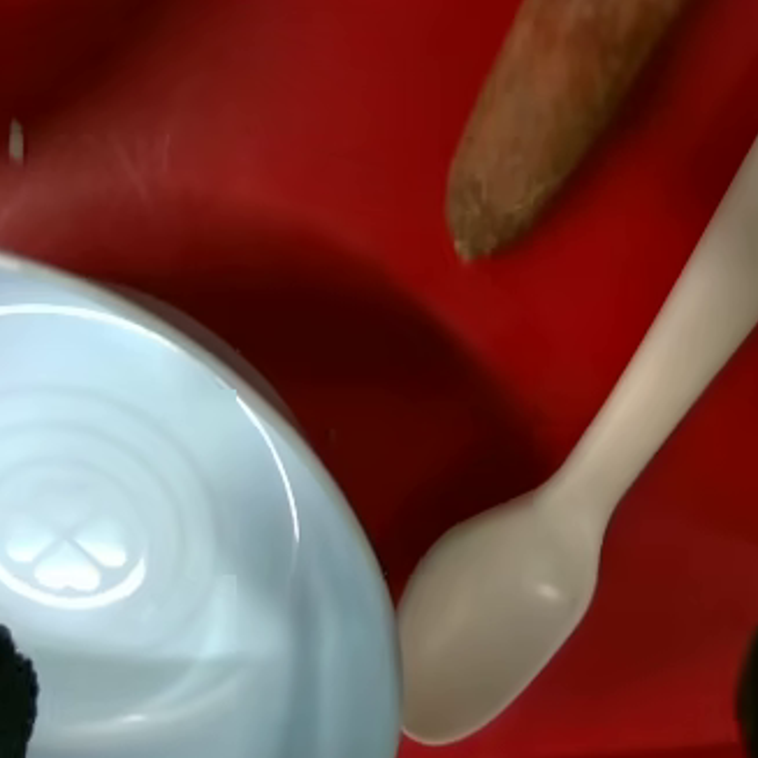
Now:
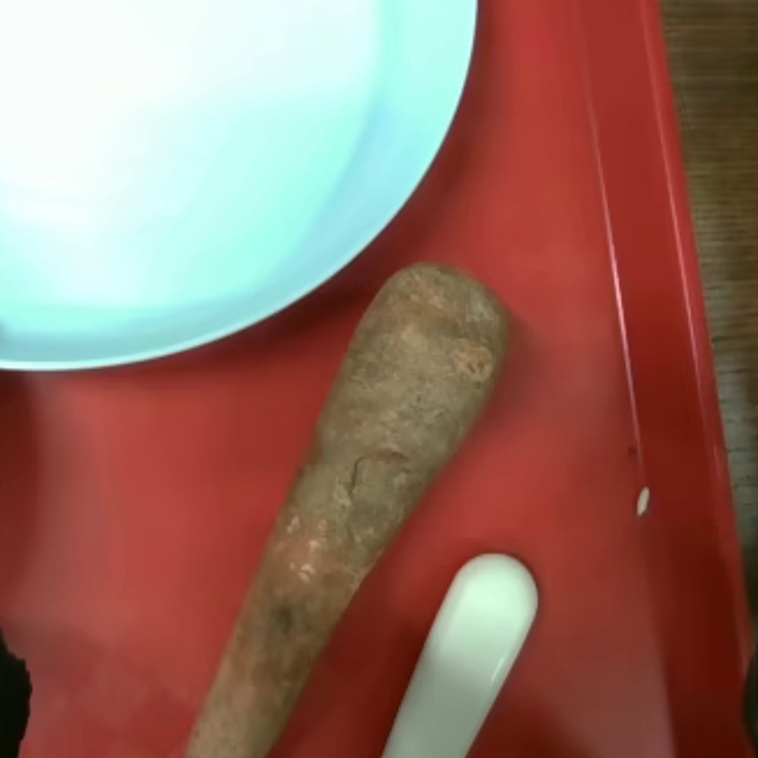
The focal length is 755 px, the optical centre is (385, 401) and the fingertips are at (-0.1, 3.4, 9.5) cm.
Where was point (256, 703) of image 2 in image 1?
[569, 85]
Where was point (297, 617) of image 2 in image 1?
out of view
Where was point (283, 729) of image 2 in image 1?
[602, 131]
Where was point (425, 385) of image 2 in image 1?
out of view
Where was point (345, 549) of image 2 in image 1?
out of view
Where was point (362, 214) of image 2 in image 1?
out of view
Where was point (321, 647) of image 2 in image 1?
[672, 10]
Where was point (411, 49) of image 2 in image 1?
out of view
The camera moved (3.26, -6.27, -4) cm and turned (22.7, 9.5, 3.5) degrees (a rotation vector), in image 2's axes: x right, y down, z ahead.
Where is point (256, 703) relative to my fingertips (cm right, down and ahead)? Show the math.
Same point in image 1: (569, 85)
Lens distortion: small
Corrected for the turn = (569, 85) rotated by (-22.7, -9.5, -3.5) degrees = (421, 399)
Parallax in y = 399 - 703 = -304 px
Pixels from centre = 399 - 401 = -2 px
Depth = (focal length · move down - pixels from centre · move ahead) / parallax = (755 · (-6.27) - (-2) · (-4)) / (-304) = (-4733.85 - 8) / (-304) = -4741.85 / (-304) = 15.6 cm
Right of the camera = (x - centre x) · depth / focal length = (256 - 385) · 15.6 / 755 = -2.7 cm
Down from the camera = (y - centre y) · depth / focal length = (703 - 401) · 15.6 / 755 = 6.2 cm
From the fingertips = (right, down, depth) - fingertips = (-2.7, 6.2, 15.6) - (-0.1, 3.4, 9.5) = (-2.6, 2.8, 6.1) cm
Between the fingers? no
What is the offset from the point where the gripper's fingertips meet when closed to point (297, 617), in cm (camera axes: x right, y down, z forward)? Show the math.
Same point in image 1: out of view, so can't triangulate
Depth by eye ≈ 15.5 cm
Right of the camera = (x - centre x) · depth / focal length = (297 - 385) · 15.5 / 755 = -1.8 cm
Down from the camera = (y - centre y) · depth / focal length = (617 - 401) · 15.5 / 755 = 4.4 cm
From the fingertips = (right, down, depth) - fingertips = (-1.8, 4.4, 15.5) - (-0.1, 3.4, 9.5) = (-1.7, 1.0, 6.0) cm
Between the fingers? no
